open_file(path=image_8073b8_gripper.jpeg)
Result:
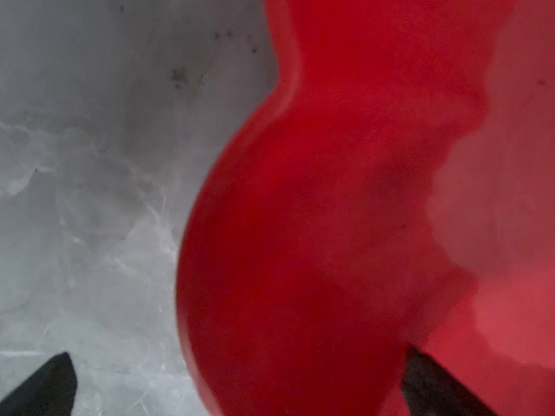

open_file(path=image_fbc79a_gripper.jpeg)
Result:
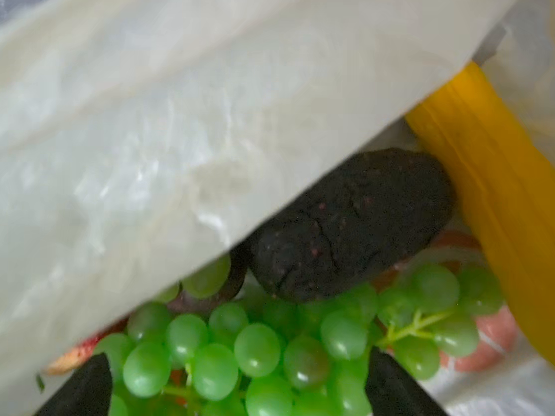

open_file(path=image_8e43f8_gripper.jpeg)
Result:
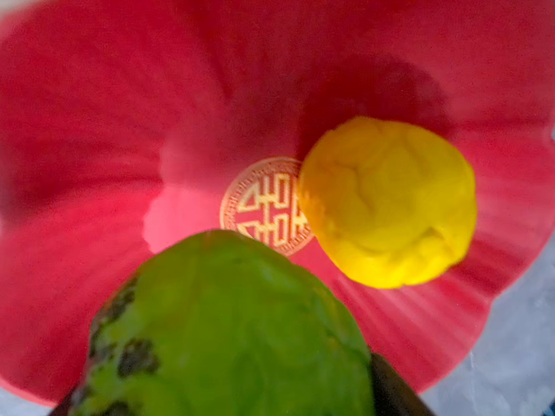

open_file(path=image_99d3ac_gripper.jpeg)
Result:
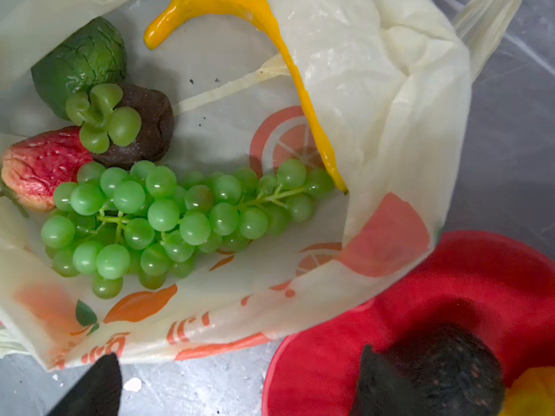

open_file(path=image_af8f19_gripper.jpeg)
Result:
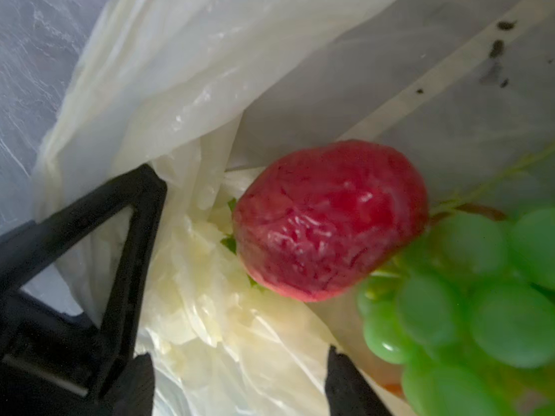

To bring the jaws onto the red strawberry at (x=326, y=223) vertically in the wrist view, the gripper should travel 0.031 m up.
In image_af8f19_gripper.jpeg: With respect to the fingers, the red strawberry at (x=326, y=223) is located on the right.
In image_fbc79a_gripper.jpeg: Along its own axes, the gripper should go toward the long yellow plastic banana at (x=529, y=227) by 0.102 m right and 0.022 m up.
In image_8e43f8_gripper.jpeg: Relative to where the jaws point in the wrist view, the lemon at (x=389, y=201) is 0.027 m up.
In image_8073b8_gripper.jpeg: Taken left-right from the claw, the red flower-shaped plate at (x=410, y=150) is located 0.049 m right.
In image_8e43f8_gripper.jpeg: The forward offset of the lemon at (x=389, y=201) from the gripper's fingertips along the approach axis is 0.041 m.
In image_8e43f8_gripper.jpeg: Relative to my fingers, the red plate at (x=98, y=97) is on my left.
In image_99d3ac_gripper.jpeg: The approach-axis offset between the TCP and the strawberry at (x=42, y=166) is 0.146 m.
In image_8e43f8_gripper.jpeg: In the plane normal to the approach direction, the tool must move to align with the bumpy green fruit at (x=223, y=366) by 0.001 m left and 0.035 m up.
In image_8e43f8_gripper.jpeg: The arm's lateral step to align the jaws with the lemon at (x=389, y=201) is 0.056 m right.
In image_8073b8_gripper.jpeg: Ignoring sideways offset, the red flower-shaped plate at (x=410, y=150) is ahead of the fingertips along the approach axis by 0.024 m.
